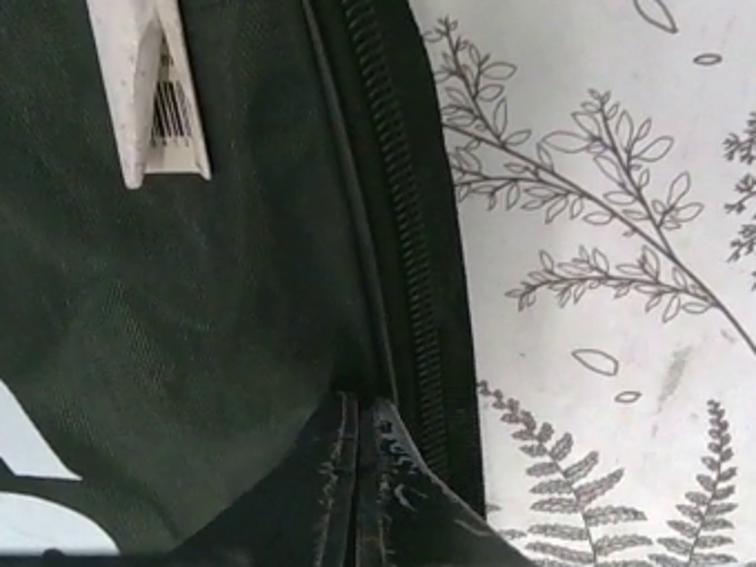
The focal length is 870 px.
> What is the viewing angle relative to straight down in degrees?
22
